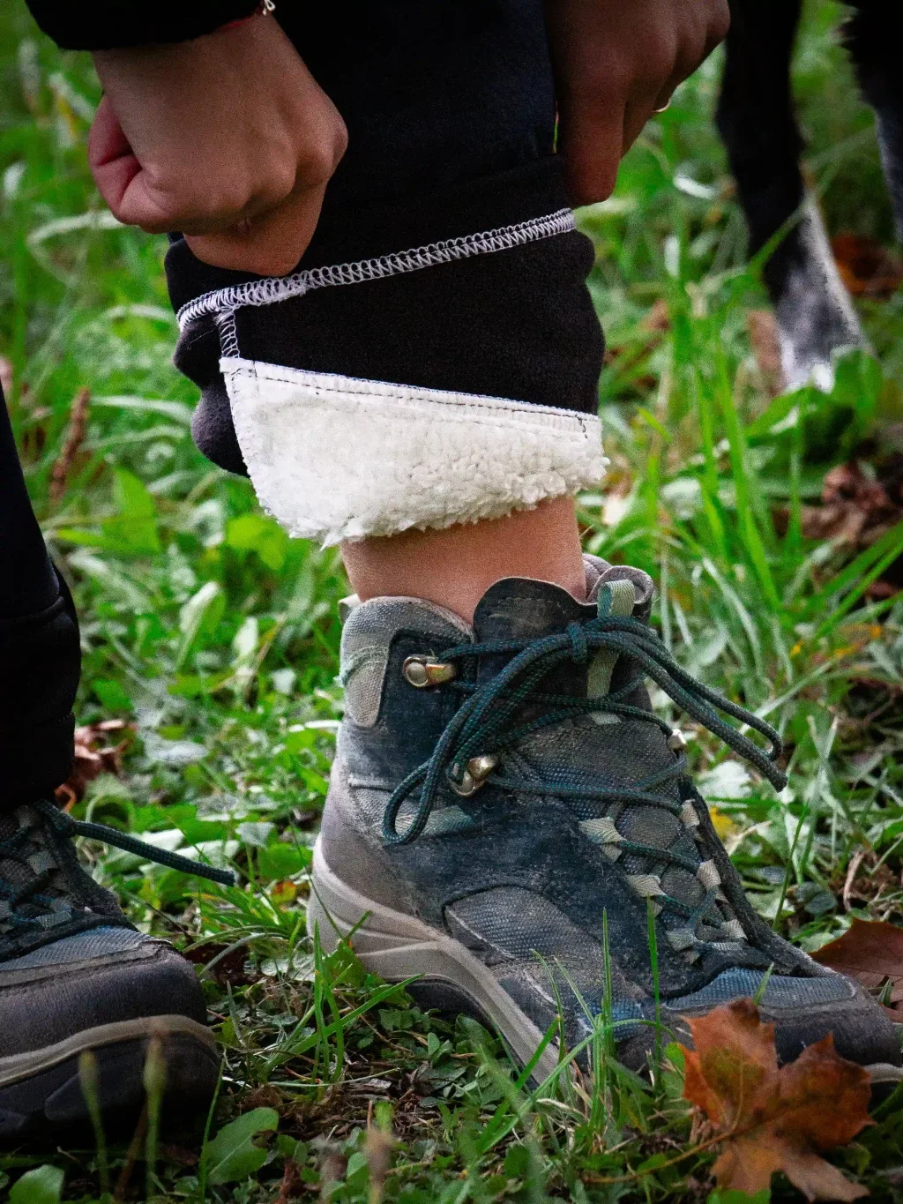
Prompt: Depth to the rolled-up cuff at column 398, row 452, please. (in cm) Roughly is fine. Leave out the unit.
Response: 68

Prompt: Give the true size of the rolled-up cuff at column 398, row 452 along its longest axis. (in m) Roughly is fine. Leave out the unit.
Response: 0.14

